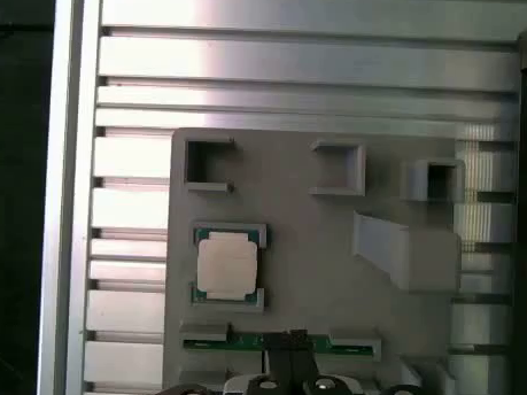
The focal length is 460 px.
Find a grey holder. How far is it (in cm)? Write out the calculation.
Location: (420, 257)
Edge pixels: (399, 287), (410, 227)
Size in pixels = √((410 - 399)² + (287 - 227)²) = 61 px
True size ≈ 2.8 cm
Depth = focal length · true size / size in pixels = 460 · 2.8 / 61 = 21.1 cm
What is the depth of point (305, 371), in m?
0.13
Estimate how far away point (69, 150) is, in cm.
35.8
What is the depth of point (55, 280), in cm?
35.3
